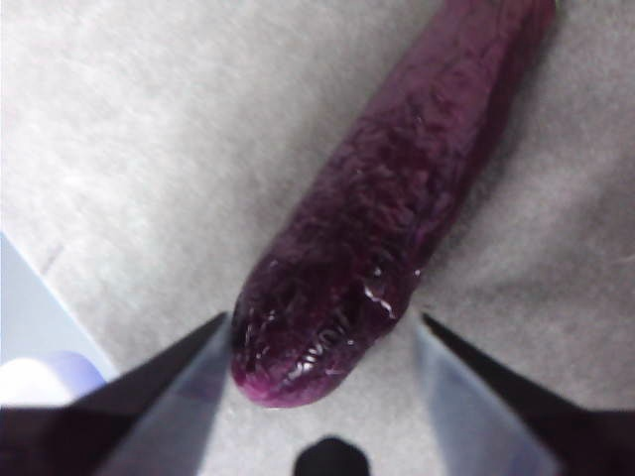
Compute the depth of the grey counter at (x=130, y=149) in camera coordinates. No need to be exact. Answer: 0.19 meters
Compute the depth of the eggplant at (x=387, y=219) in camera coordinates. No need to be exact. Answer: 0.11 meters
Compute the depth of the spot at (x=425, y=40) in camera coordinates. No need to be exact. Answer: 0.12 meters
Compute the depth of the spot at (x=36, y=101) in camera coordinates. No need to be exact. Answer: 0.21 meters
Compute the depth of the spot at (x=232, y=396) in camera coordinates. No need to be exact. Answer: 0.16 meters
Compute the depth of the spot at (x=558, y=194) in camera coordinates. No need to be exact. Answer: 0.13 meters
